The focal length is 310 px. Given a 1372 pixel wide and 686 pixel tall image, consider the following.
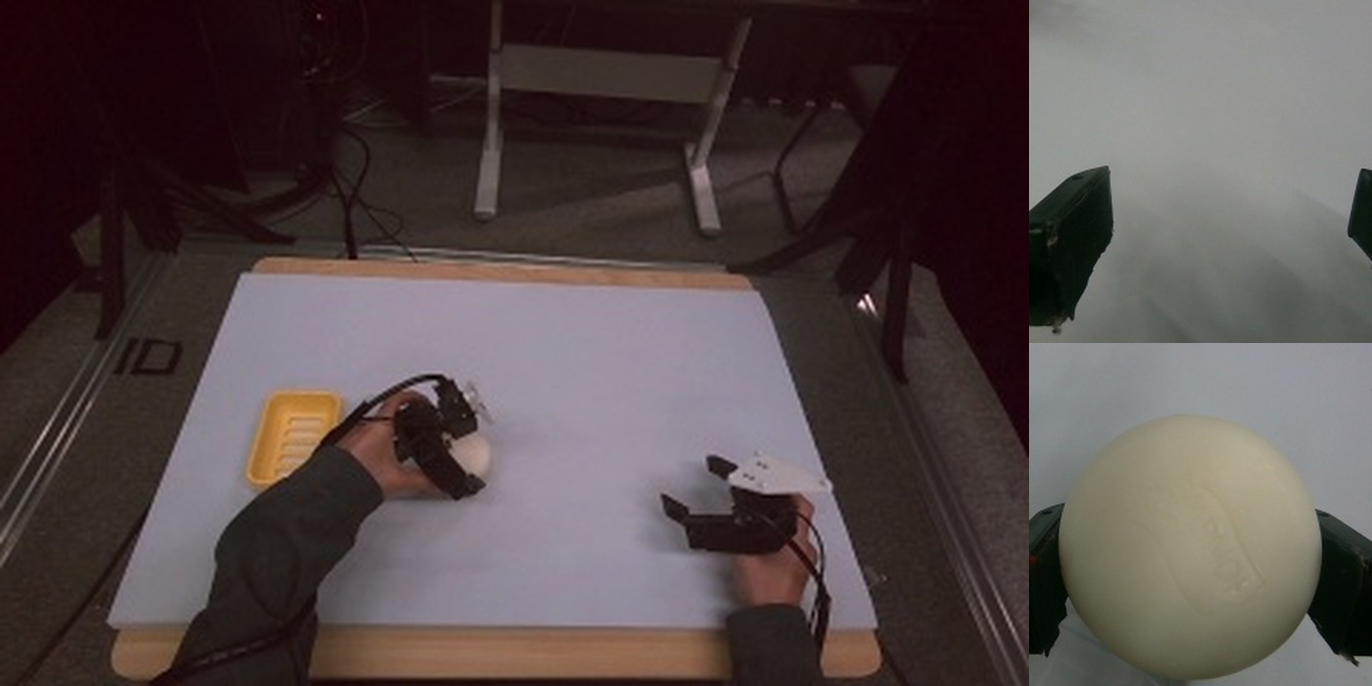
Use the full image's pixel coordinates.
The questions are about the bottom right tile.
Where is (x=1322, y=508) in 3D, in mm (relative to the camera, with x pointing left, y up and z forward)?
(-53, 3, 145)

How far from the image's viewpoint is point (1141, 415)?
13.6cm

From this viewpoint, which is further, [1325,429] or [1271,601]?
[1325,429]

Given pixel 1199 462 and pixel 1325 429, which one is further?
pixel 1325 429

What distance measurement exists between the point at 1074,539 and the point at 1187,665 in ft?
0.129

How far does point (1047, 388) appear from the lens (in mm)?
130

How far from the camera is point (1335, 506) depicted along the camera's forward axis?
14.6cm

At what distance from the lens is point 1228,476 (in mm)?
71

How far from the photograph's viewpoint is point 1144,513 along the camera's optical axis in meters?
0.069

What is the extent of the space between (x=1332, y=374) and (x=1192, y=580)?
129 mm

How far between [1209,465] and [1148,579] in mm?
29

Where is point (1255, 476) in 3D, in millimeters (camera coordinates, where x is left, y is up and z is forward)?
(-12, 9, 74)

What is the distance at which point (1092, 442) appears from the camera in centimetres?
13.2

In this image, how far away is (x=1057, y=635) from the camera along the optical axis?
74 mm

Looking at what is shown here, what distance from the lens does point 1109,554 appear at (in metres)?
0.069

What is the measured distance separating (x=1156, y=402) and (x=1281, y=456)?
3.02 inches

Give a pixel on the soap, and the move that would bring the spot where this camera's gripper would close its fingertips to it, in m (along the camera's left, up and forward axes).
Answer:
(1191, 543), offset (-0.006, 0.001, -0.045)

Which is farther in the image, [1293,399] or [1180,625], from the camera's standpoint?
[1293,399]
